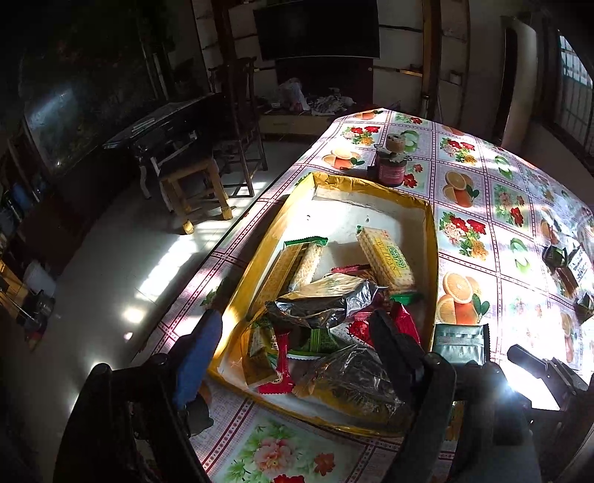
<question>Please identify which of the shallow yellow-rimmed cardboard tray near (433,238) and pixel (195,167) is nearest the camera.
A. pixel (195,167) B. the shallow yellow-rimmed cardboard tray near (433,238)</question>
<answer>B</answer>
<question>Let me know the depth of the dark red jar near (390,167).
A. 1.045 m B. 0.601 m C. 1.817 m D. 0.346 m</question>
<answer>D</answer>
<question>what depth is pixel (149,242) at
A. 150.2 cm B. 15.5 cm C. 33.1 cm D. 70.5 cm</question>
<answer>A</answer>
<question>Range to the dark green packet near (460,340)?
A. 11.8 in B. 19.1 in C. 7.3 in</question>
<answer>C</answer>
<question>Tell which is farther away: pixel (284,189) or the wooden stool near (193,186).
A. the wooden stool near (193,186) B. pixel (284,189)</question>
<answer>A</answer>
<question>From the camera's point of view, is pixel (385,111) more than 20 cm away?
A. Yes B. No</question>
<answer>A</answer>
